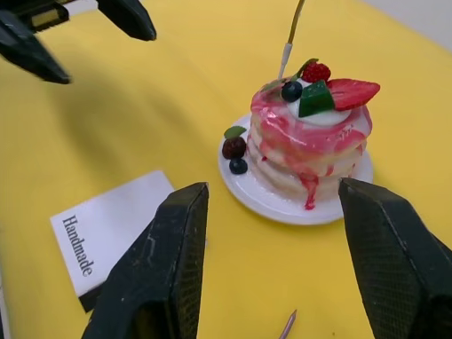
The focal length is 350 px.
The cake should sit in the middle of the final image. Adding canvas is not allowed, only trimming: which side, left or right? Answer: left
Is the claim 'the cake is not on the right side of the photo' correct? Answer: no
